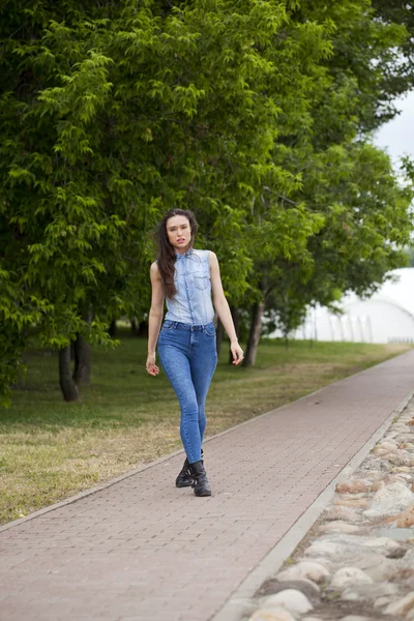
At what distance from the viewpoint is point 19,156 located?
1321 cm

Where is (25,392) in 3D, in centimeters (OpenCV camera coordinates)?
(-394, 178, 2214)

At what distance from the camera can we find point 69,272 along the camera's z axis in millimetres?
13445

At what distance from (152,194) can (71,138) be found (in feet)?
7.36

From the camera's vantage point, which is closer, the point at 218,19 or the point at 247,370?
the point at 218,19

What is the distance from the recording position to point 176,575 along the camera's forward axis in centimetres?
514

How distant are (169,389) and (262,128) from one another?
9249 mm

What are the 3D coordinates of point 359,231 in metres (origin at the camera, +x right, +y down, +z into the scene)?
(3.04, -1.58, 20.33)

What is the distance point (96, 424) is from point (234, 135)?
4.65 m

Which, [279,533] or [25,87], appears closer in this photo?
[279,533]

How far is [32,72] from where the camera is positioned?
14.3 m

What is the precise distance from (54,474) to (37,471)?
31cm

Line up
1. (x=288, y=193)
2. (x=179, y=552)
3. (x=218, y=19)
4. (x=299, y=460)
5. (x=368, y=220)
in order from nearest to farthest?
(x=179, y=552) → (x=299, y=460) → (x=218, y=19) → (x=288, y=193) → (x=368, y=220)

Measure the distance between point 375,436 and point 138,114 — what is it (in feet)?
18.5

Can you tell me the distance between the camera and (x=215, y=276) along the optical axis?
301 inches

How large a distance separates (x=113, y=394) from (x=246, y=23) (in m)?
10.7

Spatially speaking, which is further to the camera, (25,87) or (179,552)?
(25,87)

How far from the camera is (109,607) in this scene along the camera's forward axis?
463 cm

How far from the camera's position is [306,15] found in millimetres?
17203

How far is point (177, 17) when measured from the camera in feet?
45.0

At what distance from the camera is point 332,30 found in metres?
16.8

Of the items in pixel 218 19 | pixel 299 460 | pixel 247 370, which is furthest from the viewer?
pixel 247 370

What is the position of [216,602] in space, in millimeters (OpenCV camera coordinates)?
(45, 1327, 4637)
